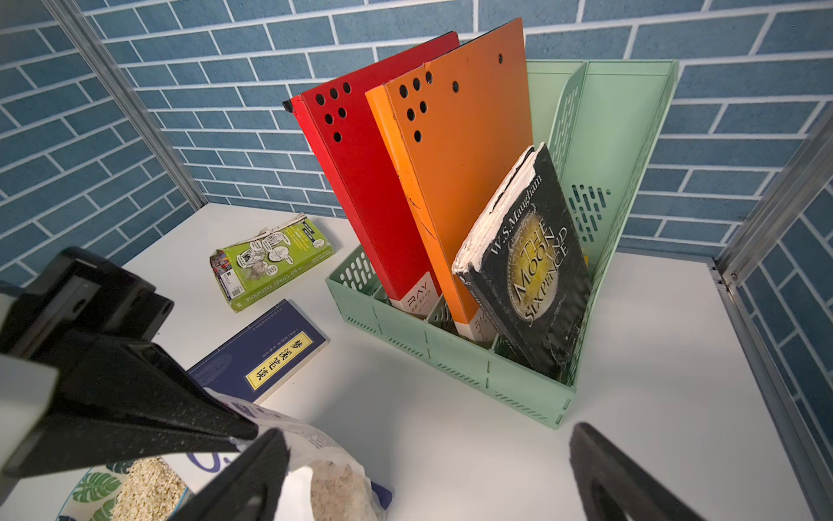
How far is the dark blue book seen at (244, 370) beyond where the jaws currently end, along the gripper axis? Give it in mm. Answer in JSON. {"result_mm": 259}
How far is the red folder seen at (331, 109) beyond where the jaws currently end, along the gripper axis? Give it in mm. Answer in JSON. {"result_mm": 232}
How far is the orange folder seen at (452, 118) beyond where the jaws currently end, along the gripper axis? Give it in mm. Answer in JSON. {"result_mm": 223}
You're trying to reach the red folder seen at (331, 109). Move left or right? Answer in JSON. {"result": "left"}
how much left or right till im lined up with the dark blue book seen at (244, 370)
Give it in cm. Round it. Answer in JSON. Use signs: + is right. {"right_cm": -26}
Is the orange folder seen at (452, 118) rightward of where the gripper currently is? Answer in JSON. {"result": true}
